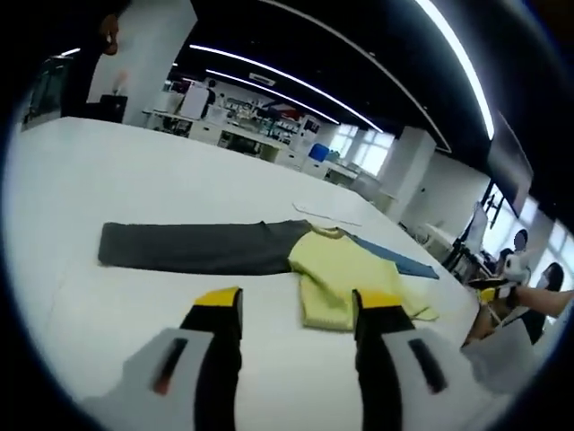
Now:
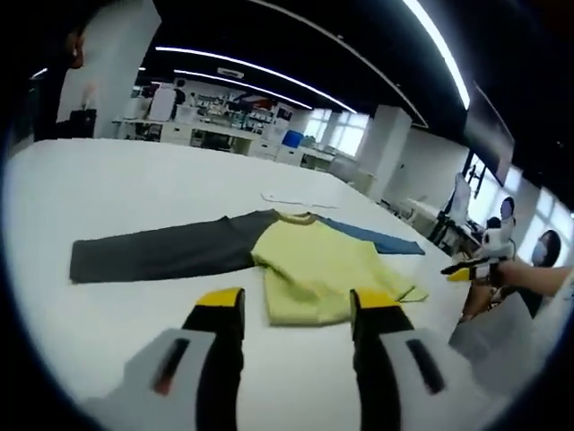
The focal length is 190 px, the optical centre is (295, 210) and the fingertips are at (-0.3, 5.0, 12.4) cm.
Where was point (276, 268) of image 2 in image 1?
[313, 276]
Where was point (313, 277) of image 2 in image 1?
[343, 288]
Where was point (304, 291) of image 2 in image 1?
[336, 299]
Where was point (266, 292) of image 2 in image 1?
[302, 296]
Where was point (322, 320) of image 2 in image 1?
[350, 325]
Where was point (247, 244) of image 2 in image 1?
[284, 250]
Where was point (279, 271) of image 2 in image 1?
[315, 279]
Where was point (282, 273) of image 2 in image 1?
[317, 281]
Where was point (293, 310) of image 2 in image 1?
[326, 314]
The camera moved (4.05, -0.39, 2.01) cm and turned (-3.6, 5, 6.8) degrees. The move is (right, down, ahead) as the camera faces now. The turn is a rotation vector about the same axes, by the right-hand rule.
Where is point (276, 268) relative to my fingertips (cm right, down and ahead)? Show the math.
Same point in image 1: (313, 276)
Lens distortion: small
Corrected for the turn = (313, 276) rotated by (3.6, -5, -6.8) degrees = (303, 261)
Parallax in x = 303 − 276 = 27 px
Pixels from centre = 303 − 295 = 8 px
Depth = (focal length × move right − pixels from centre × move ahead) ÷ parallax = (190 × 4.05 − 8 × 2.01) ÷ 27 = (769.5 − 16.08) ÷ 27 = 753.42 ÷ 27 = 27.9 cm
Right of the camera ≈ -2.8 cm
Down from the camera ≈ 8.9 cm
From the fingertips = (right, down, depth) − fingertips = (-2.8, 8.9, 27.9) − (-0.3, 5.0, 12.4) = (-2.5, 3.9, 15.5) cm
Between the fingers? no
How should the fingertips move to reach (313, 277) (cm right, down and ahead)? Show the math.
Same point in image 1: (343, 288)
Lens distortion: too large to triangulate
Depth by eye ≈ 28.2 cm
Right of the camera ≈ 2.8 cm
Down from the camera ≈ 10.5 cm
From the fingertips = (right, down, depth) − fingertips = (2.8, 10.5, 28.2) − (-0.3, 5.0, 12.4) = (3.1, 5.5, 15.8) cm
Between the fingers? no
